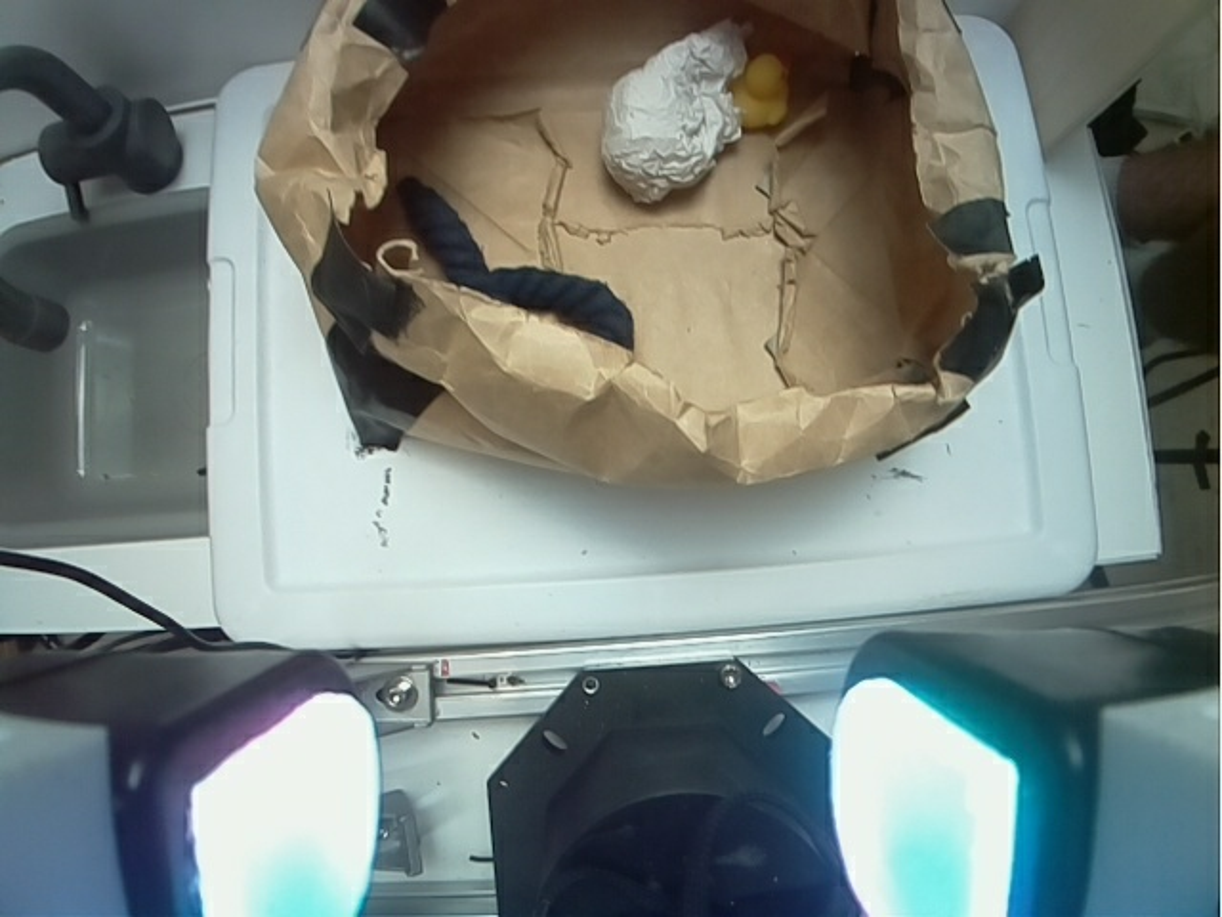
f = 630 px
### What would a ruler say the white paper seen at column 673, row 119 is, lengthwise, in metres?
roughly 0.076m

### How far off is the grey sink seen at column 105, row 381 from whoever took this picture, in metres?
roughly 0.328m

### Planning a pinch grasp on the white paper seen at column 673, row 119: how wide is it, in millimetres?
roughly 50mm

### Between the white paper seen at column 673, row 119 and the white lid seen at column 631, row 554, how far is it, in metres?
roughly 0.189m

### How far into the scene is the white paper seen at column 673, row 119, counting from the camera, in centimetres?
roughly 26.4cm

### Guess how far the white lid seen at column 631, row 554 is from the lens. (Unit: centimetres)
roughly 28.1cm

